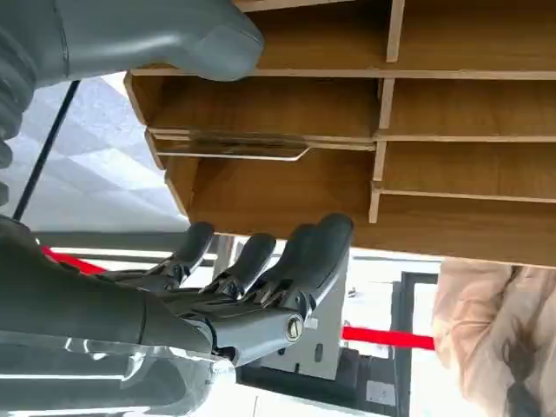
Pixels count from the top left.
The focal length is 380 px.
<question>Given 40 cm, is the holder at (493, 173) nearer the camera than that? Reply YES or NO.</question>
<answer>YES</answer>
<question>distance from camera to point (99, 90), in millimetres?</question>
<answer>~1802 mm</answer>
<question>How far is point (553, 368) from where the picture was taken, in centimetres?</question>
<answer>~63.7 cm</answer>
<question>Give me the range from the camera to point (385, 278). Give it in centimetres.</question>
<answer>~352.5 cm</answer>
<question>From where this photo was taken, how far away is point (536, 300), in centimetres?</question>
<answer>~69.4 cm</answer>
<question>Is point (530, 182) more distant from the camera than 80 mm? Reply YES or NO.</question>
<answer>YES</answer>
